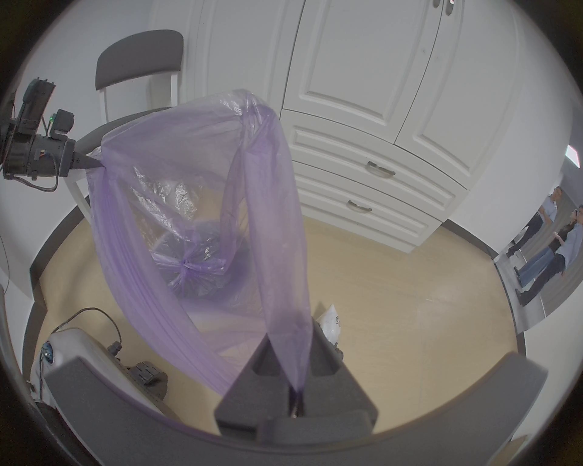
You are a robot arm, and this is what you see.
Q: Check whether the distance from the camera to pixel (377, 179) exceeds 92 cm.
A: no
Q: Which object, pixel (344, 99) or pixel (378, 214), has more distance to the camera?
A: pixel (378, 214)
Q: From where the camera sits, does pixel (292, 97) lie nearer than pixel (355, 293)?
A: yes
